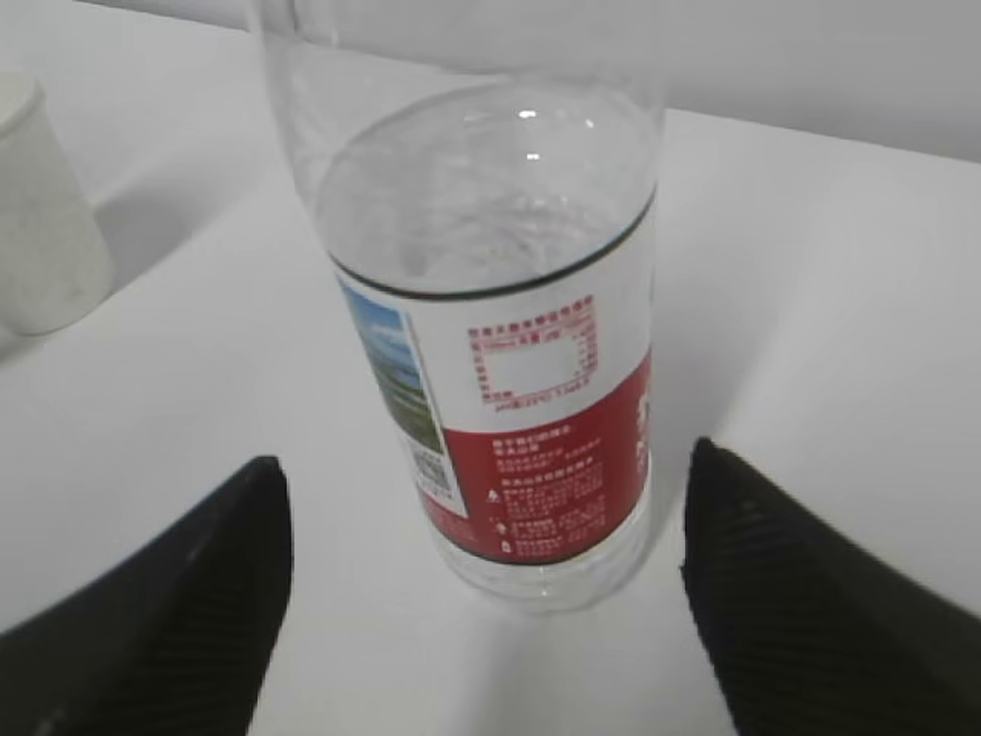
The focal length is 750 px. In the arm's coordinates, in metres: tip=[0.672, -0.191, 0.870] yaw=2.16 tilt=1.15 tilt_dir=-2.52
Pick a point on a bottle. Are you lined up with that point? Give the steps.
Bottle: at (491, 339)
Spot straight below the gripper: (511, 694)
Gap right in the image: about 0.002 m
Gap up in the image: about 0.025 m
Image right, in the arm's axes = (cos(yaw), sin(yaw)) = (cos(2.16), sin(2.16)) = (-0.556, 0.831)
Image up, in the arm's axes = (-sin(yaw), cos(yaw)) = (-0.831, -0.556)
Move = gap right * image right + gap up * image up = 0.002 * (-0.556, 0.831) + 0.025 * (-0.831, -0.556) = (-0.022, -0.012) m
Goal = tip + move = (0.672, -0.191) + (-0.022, -0.012) = (0.650, -0.203) m
Length of the move = sqrt((-0.022)^2 + (-0.012)^2) = 0.025 m
Lined up (within 0.02 m)? 0.025 >= 0.02, so no
